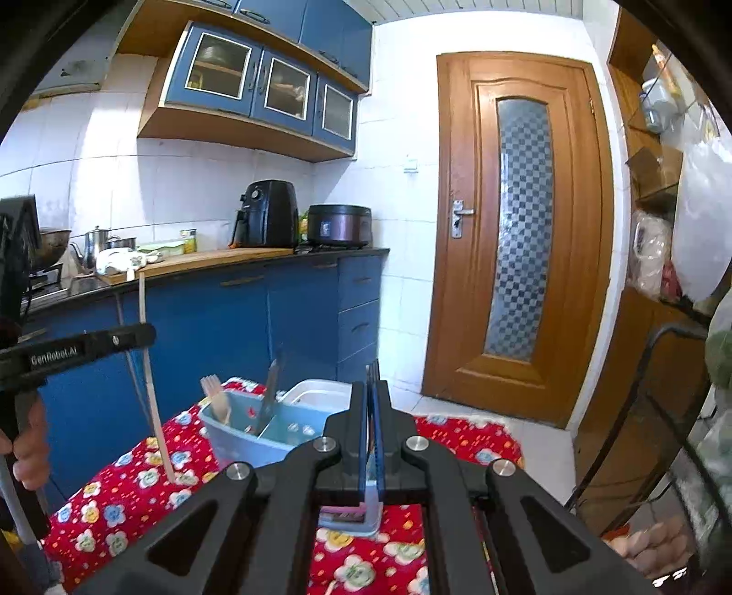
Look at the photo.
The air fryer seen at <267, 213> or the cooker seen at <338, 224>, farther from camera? cooker
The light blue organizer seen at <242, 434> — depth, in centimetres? 22.5
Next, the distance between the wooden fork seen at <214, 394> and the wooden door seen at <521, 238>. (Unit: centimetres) 127.9
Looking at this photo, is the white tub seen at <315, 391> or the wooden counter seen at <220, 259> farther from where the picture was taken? wooden counter
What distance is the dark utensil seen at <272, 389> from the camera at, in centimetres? 27.0
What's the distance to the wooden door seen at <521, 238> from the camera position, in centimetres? 109.7
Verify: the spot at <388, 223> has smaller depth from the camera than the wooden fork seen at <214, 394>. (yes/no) No.
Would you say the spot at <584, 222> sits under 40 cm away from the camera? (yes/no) No.
